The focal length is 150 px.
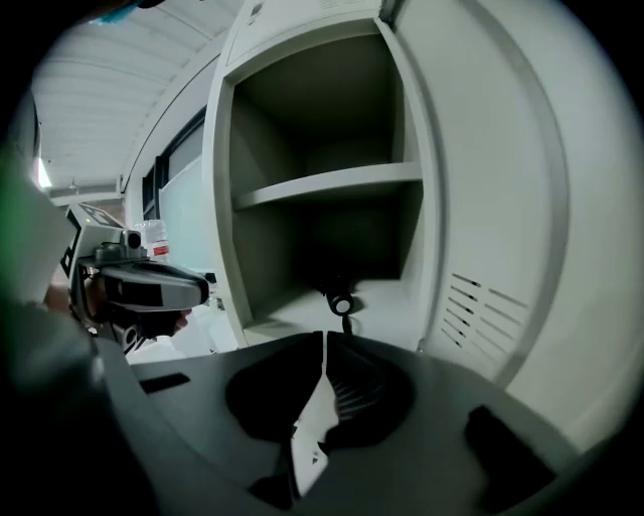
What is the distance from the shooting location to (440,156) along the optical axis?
0.307 feet

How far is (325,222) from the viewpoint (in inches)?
21.83

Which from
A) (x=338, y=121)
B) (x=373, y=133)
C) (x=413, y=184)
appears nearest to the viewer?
(x=413, y=184)

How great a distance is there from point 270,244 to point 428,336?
12.71 inches

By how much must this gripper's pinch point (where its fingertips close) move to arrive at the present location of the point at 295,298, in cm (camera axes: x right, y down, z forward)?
(-5.2, 3.3, 20.5)

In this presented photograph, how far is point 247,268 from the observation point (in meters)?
0.264

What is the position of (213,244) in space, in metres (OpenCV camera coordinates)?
(-0.155, -0.019, 0.188)

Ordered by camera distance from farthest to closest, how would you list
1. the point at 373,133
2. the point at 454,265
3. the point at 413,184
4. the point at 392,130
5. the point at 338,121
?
the point at 373,133 > the point at 338,121 > the point at 392,130 > the point at 413,184 > the point at 454,265

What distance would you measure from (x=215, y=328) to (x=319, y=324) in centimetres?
150.7

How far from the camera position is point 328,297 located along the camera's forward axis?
25.2 centimetres

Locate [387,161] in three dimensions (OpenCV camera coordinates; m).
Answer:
(0.216, -0.322, 0.438)

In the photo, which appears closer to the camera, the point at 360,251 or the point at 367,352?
the point at 367,352

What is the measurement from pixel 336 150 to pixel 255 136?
32.3cm

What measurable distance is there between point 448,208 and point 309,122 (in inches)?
17.07

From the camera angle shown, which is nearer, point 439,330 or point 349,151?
point 439,330

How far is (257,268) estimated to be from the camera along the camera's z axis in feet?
0.947

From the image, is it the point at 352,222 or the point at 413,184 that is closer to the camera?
the point at 413,184

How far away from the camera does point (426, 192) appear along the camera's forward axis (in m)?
0.105

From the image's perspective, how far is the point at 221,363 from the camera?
0.165 ft

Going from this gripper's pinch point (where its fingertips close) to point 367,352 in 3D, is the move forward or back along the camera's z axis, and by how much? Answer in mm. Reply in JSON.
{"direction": "back", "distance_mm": 36}

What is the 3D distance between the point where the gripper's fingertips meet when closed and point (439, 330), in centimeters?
12.3

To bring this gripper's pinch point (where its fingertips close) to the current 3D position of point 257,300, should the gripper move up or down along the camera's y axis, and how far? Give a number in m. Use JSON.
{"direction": "down", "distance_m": 0.032}

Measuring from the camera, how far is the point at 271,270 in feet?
1.079

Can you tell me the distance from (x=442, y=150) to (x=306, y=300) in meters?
0.303

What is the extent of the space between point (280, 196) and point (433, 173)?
185 millimetres

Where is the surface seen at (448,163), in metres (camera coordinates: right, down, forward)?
(0.102, -0.077, 0.092)

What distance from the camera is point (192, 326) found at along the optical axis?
89.4cm
